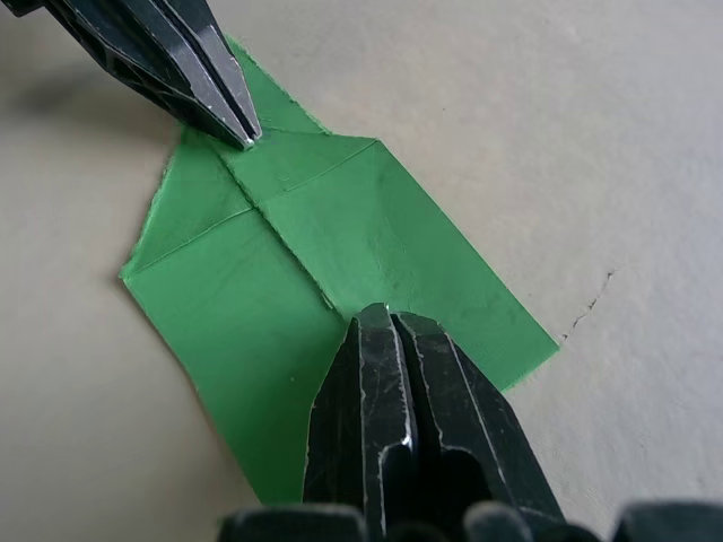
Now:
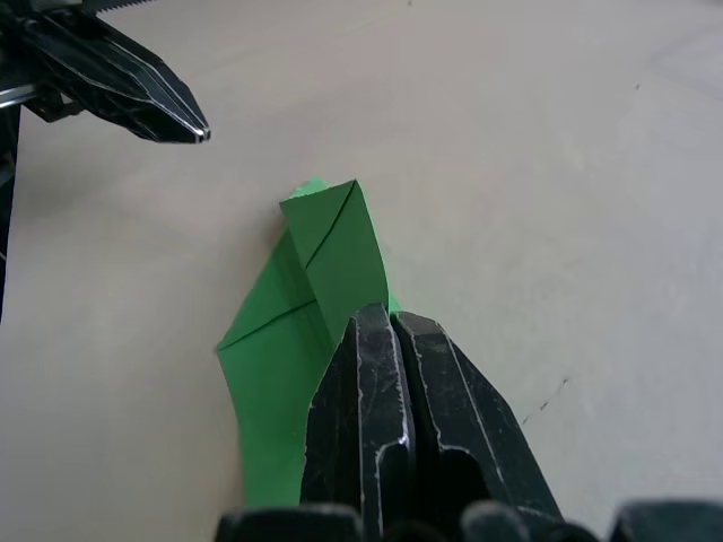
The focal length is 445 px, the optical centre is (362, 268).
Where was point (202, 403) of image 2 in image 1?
[83, 336]
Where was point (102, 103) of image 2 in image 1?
moved
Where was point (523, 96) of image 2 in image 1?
out of view
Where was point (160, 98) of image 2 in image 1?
moved
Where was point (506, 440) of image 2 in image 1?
on the gripper
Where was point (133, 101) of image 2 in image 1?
moved
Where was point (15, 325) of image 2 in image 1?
out of view
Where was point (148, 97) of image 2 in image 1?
moved
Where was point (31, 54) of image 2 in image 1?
out of view
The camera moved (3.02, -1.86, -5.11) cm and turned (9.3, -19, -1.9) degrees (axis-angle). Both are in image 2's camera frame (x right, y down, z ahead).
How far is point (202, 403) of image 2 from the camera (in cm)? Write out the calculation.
Same point in image 1: (83, 336)
Lens distortion: small
Corrected for the turn = (83, 336) rotated by (-9.3, 19, 1.9) degrees = (250, 392)
Disparity in x = 250 - 202 = 48 px
Pixels from centre = 250 - 362 = -112 px
Depth = (focal length × move right - pixels from centre × move ahead) / disparity = (445 × 3.02 - (-112) × (-5.11)) / 48 = (1343.9 - 572.32) / 48 = 771.58 / 48 = 16.1 cm
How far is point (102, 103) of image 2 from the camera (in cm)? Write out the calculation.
Same point in image 1: it moved, so can't triangulate
Depth ≈ 16.2 cm
